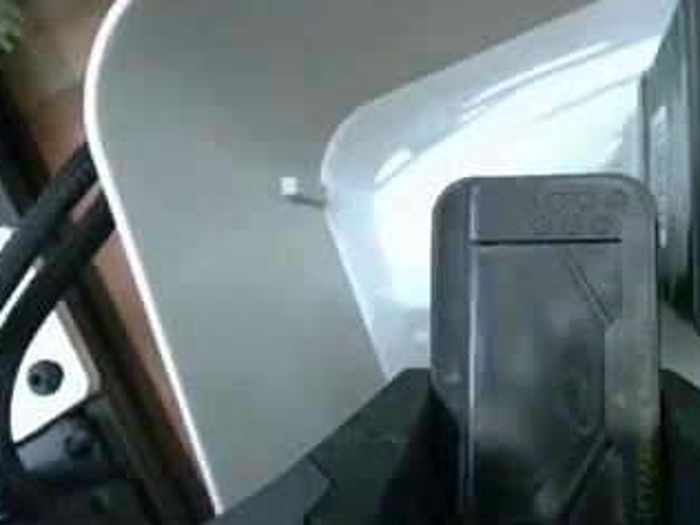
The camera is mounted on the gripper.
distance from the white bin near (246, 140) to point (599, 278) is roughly 96 mm
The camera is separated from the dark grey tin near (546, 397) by 89 mm.
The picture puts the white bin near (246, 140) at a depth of 164 mm.
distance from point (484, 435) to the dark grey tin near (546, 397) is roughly 9 mm
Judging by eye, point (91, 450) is 187 mm from the camera.
